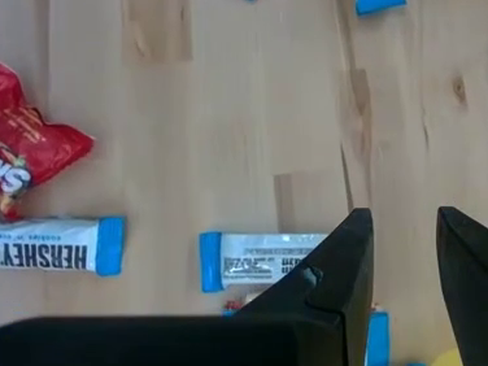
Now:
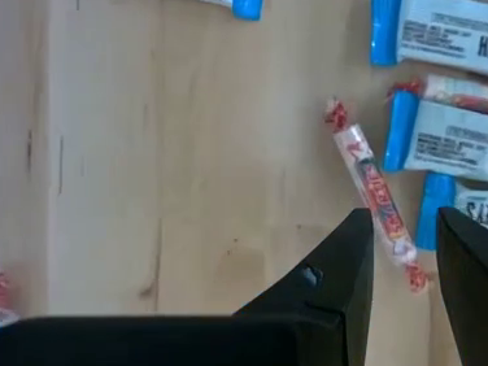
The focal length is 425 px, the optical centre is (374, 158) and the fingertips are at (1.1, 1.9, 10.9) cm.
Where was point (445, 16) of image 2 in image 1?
[253, 249]
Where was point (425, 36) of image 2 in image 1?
[240, 267]
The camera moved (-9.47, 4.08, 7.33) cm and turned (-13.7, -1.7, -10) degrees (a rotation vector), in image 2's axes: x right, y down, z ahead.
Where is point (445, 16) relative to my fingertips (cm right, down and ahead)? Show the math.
Match in image 1: (253, 249)
Lens distortion: small
Corrected for the turn = (253, 249) rotated by (13.7, 1.7, 10) degrees = (264, 126)
Parallax in x = 264 − 445 = -181 px
Pixels from centre = 264 − 374 = -110 px
Depth = (focal length × move right − pixels from centre × move ahead) ÷ parallax = (425 × (-9.47) − (-110) × 7.33) ÷ (-181) = (-4024.75 − (-806.3)) ÷ (-181) = -3218.45 ÷ (-181) = 17.8 cm
Right of the camera = (x − centre x) × depth ÷ focal length = (445 − 374) × 17.8 ÷ 425 = 3.0 cm
Down from the camera = (y − centre y) × depth ÷ focal length = (16 − 158) × 17.8 ÷ 425 = -5.9 cm
Offset = (right, down, depth) − fingertips = (3.0, -5.9, 17.8) − (1.1, 1.9, 10.9) = (1.9, -7.8, 6.9) cm
Between the fingers? no
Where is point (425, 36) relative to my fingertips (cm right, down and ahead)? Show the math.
Match in image 1: (240, 267)
Lens distortion: small
Corrected for the turn = (240, 267) rotated by (13.7, 1.7, 10) degrees = (249, 140)
Parallax in x = 249 − 425 = -176 px
Pixels from centre = 249 − 374 = -125 px
Depth = (focal length × move right − pixels from centre × move ahead) ÷ parallax = (425 × (-9.47) − (-125) × 7.33) ÷ (-176) = (-4024.75 − (-916.25)) ÷ (-176) = -3108.5 ÷ (-176) = 17.7 cm
Right of the camera = (x − centre x) × depth ÷ focal length = (425 − 374) × 17.7 ÷ 425 = 2.1 cm
Down from the camera = (y − centre y) × depth ÷ focal length = (36 − 158) × 17.7 ÷ 425 = -5.1 cm
Offset = (right, down, depth) − fingertips = (2.1, -5.1, 17.7) − (1.1, 1.9, 10.9) = (1.0, -7.0, 6.8) cm
Between the fingers? no
